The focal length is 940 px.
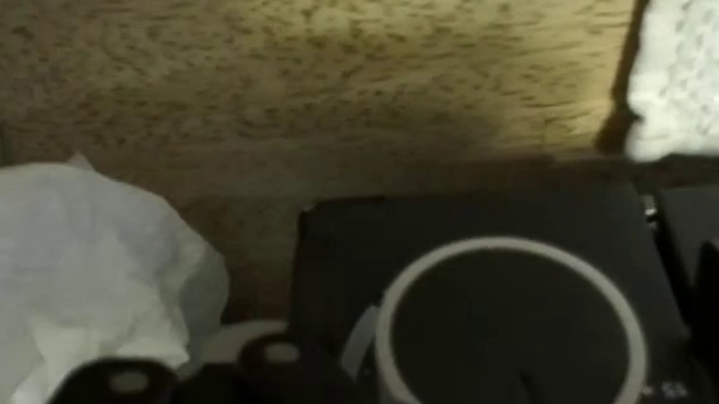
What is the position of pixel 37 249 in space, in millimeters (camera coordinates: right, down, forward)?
(-63, 9, 184)

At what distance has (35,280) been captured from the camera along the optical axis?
18.6cm

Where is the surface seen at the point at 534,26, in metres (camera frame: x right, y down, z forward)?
(0.036, -0.036, 0.194)

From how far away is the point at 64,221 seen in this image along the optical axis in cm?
18.4

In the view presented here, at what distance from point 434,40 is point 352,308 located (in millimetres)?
64

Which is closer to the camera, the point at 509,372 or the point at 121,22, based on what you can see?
the point at 509,372

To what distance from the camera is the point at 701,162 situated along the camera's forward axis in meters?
0.218

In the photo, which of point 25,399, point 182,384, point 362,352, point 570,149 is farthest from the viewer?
point 570,149

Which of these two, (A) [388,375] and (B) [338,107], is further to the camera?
(B) [338,107]

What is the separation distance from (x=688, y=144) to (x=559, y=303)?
0.081 meters

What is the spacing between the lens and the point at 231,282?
0.237 meters

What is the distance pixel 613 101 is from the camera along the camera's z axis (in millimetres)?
208

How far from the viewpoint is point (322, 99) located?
0.663 feet

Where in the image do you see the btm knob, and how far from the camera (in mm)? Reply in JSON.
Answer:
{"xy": [505, 335], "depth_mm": 147}

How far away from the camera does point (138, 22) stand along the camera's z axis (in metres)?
0.187

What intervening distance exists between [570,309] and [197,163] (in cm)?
9.6

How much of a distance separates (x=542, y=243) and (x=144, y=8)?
3.52 inches

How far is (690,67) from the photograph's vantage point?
0.200 m
